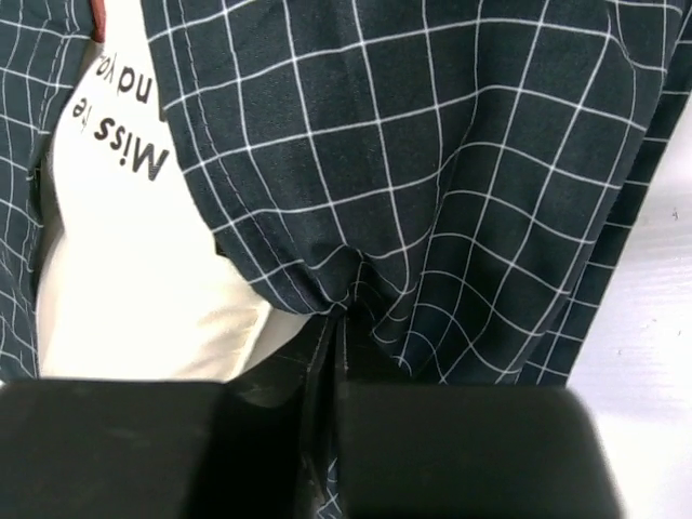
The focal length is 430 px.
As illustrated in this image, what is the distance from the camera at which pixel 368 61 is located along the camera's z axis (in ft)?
0.340

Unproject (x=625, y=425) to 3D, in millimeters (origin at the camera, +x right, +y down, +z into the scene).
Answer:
(114, 72, 177)

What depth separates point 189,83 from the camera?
0.122 metres

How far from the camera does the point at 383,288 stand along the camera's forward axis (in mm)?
130

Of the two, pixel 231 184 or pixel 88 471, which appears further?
pixel 231 184

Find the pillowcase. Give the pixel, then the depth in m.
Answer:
(465, 184), 0.134 m

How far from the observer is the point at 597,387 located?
7.07 inches

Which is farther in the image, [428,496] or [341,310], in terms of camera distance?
[341,310]

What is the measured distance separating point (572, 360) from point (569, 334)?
1.1cm

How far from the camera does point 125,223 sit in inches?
5.86

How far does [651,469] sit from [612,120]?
0.150m

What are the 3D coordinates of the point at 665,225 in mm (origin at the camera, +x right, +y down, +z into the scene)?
(118, -12, 160)

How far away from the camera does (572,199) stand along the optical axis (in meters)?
0.123

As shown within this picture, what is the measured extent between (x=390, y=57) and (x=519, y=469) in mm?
98

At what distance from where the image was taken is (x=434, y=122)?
0.369 ft

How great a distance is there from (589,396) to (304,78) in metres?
0.172

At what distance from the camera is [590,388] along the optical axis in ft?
0.593
